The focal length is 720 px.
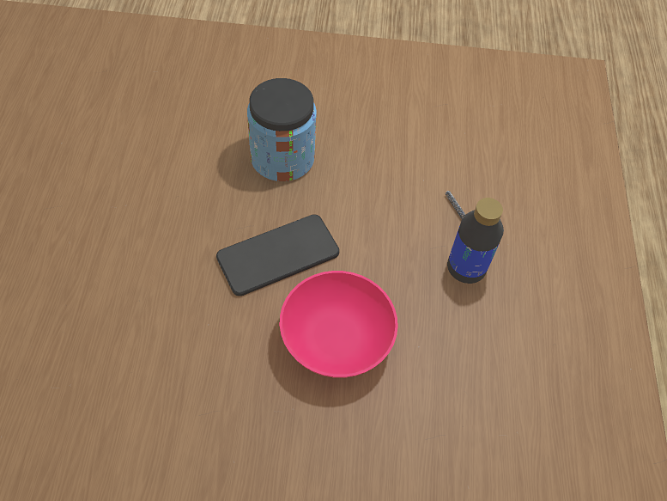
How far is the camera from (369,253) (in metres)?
0.923

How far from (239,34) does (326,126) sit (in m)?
0.232

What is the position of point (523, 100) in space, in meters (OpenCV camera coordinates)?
(0.285, -0.226, 1.083)

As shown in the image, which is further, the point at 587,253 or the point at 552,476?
the point at 587,253

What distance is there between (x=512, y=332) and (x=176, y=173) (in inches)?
19.18

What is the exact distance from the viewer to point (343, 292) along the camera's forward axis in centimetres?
87.1

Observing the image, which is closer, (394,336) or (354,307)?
(394,336)

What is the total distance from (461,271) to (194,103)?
1.510 ft

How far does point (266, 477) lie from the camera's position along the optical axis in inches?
30.10

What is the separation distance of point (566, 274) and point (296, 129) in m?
0.389

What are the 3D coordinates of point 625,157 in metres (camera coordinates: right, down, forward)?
(0.900, -0.286, 2.224)

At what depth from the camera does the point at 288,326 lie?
0.835 meters

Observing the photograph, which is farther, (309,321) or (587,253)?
(587,253)

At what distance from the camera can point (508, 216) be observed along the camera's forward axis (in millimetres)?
965

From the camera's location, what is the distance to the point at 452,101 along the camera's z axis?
3.523 feet

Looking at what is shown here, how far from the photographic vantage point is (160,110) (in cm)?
103.7

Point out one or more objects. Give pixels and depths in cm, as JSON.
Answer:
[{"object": "bottle", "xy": [476, 241], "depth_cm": 83.1}, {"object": "phone", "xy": [276, 254], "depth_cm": 90.5}, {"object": "bowl", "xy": [338, 324], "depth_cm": 86.1}, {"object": "jar", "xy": [281, 129], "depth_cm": 88.9}]

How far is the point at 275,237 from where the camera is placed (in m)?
0.919
